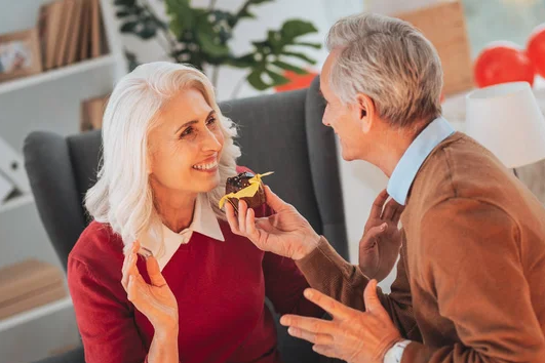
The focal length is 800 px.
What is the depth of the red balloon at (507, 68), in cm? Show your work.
Edge pixels: (473, 69), (534, 69)
Actual span ≈ 30.3 cm
Span in the image = 534 − 473 = 61 px
Distance from the camera = focal length × actual span ÷ span in the image = 800 × 30.3 ÷ 61 = 397.4 cm
